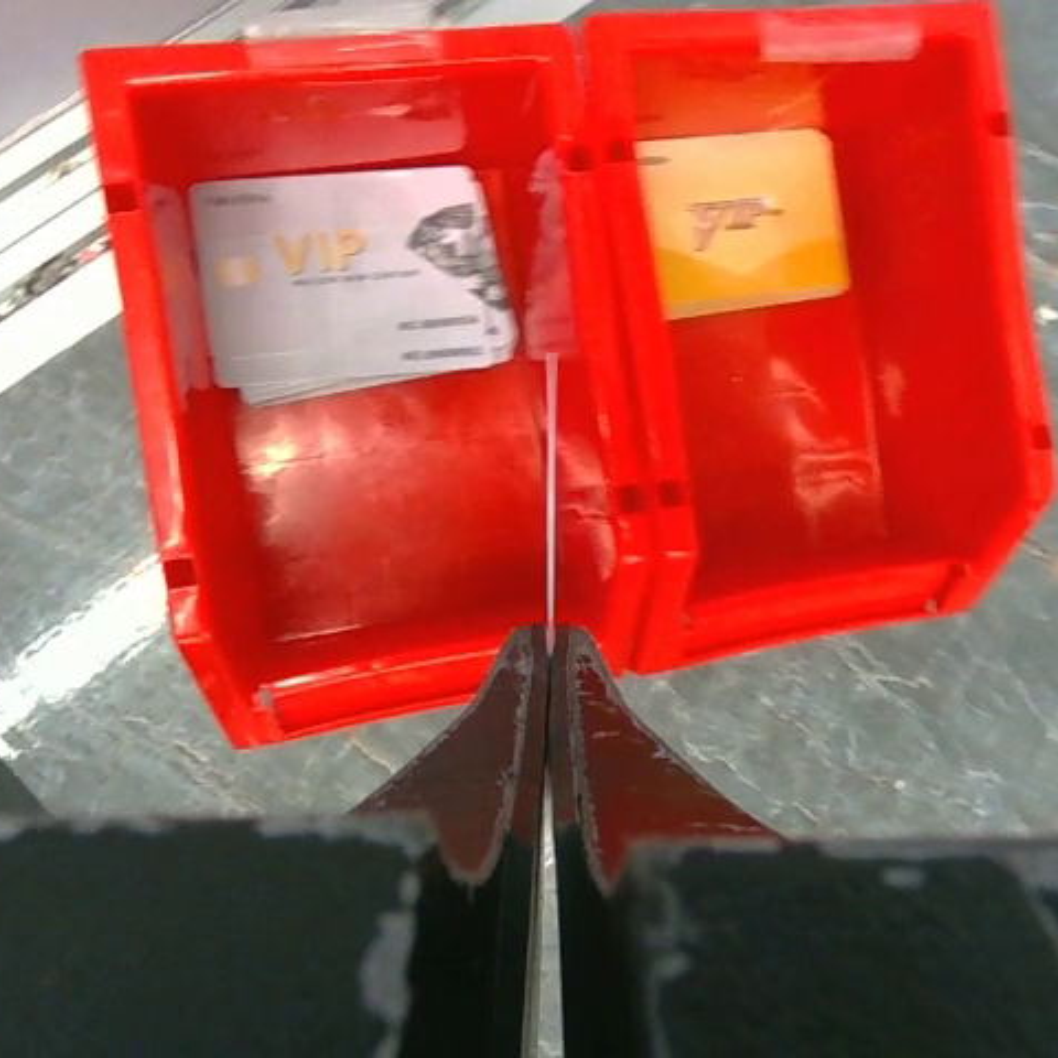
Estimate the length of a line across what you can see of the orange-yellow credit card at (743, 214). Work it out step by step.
Real size: about 5.6 cm
Opposite edges: (732, 136), (756, 306)
Size in the image = sqrt((756 - 732)^2 + (306 - 136)^2) = 172 px
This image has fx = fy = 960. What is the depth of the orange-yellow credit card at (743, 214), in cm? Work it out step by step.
Depth = focal length * real size / size in the image = 960 * 5.6 / 172 = 31.3 cm
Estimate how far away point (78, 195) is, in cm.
33.7
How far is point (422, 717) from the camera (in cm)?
31.5
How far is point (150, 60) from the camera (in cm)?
22.0
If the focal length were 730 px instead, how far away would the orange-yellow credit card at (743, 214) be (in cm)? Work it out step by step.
Depth = focal length * real size / size in the image = 730 * 5.6 / 172 = 23.8 cm
